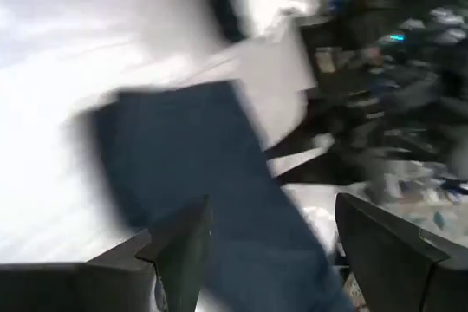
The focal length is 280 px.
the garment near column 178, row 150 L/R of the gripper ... left
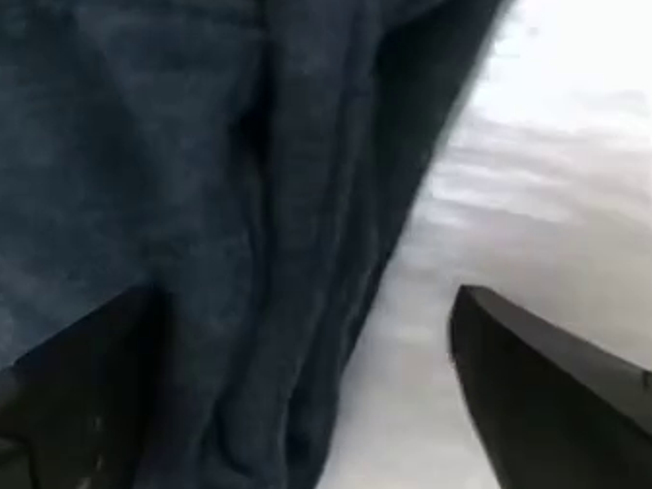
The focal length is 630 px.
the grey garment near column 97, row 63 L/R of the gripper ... left
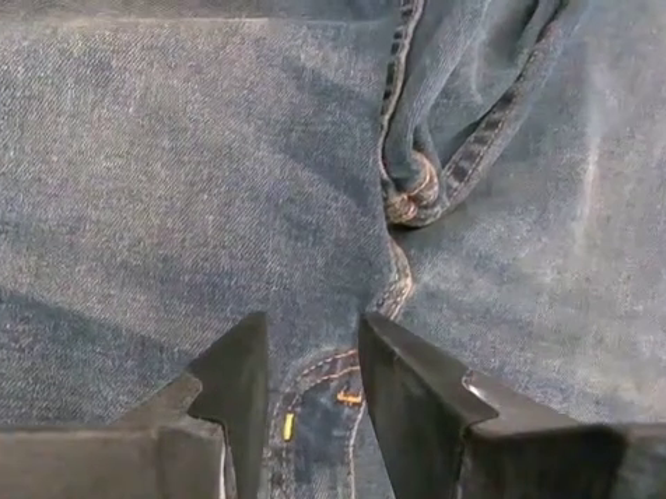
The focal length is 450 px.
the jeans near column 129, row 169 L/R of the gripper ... left
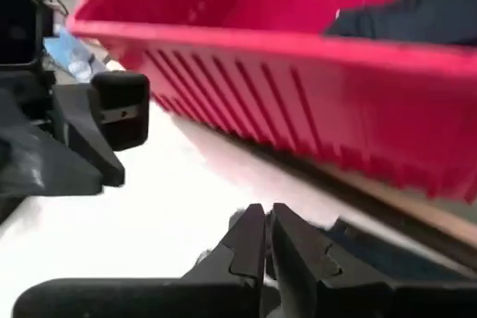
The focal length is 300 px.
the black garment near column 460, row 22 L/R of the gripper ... right
